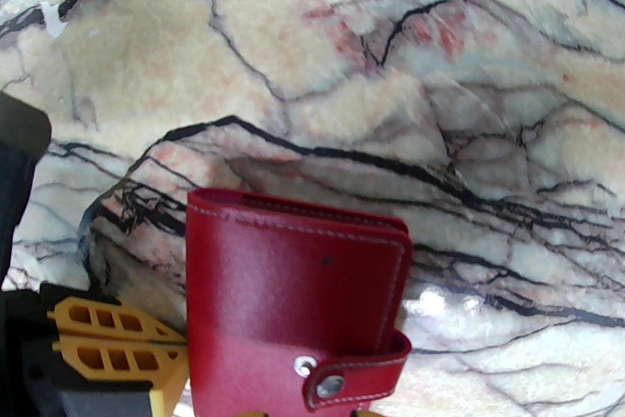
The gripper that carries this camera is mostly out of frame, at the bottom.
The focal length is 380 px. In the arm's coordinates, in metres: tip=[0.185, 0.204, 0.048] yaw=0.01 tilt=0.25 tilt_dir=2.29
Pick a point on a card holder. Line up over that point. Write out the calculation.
Card holder: pixel (294, 303)
Spot straight below the gripper: (332, 350)
Gap right in the picture ≈ -0.013 m
Gap up in the picture ≈ 0.014 m
Picture right, in the arm's axes = (cos(yaw), sin(yaw)) = (cos(0.01), sin(0.01)) = (1.000, 0.010)
Picture up, in the arm's axes = (-sin(yaw), cos(yaw)) = (-0.010, 1.000)
Move = gap right × picture right + gap up × picture up = -0.013 × (1.000, 0.010) + 0.014 × (-0.010, 1.000) = (-0.013, 0.014) m
New position = tip + move = (0.185, 0.204) + (-0.013, 0.014) = (0.172, 0.218) m
Distance to move = √((-0.013)² + 0.014²) = 0.019 m
Lined up to begin with (within 0.02 m)? 0.019 < 0.02, so yes
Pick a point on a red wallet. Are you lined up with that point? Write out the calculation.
Red wallet: pixel (309, 204)
Spot straight below the gripper: (332, 350)
Gap right in the picture ≈ -0.012 m
Gap up in the picture ≈ 0.040 m
Picture right, in the arm's axes = (cos(yaw), sin(yaw)) = (cos(0.01), sin(0.01)) = (1.000, 0.010)
Picture up, in the arm's axes = (-sin(yaw), cos(yaw)) = (-0.010, 1.000)
Move = gap right × picture right + gap up × picture up = -0.012 × (1.000, 0.010) + 0.040 × (-0.010, 1.000) = (-0.012, 0.040) m
New position = tip + move = (0.185, 0.204) + (-0.012, 0.040) = (0.173, 0.244) m
Distance to move = √((-0.012)² + 0.040²) = 0.042 m
Lined up (within 0.02 m)? 0.042 ≥ 0.02, so no
